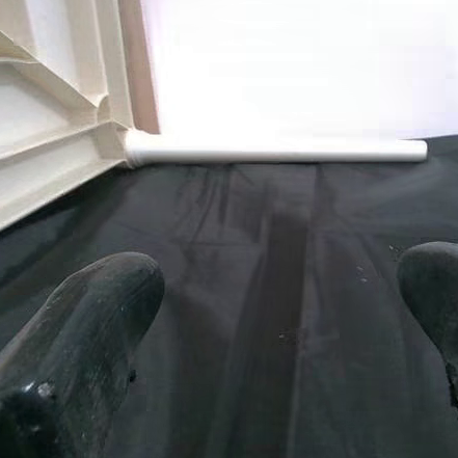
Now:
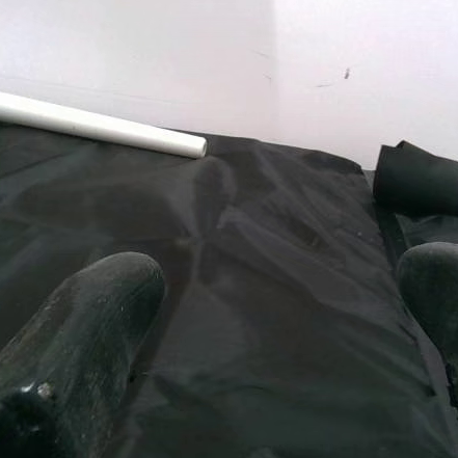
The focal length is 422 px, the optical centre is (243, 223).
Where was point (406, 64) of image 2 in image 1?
out of view
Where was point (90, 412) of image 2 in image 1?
on the gripper
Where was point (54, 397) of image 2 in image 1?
on the gripper
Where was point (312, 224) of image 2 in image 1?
out of view
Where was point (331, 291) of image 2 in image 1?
out of view
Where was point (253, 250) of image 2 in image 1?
out of view
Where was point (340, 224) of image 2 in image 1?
out of view
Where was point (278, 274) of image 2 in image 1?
out of view
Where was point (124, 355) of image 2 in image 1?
on the gripper
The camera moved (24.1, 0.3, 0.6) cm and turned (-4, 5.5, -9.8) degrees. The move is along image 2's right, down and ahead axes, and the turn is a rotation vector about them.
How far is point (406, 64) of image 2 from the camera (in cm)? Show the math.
Match in image 1: out of view, so can't triangulate
Depth ~ 51.5 cm
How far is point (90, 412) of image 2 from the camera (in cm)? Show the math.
Match in image 1: it moves with the camera, so can't triangulate
Depth ~ 6.6 cm
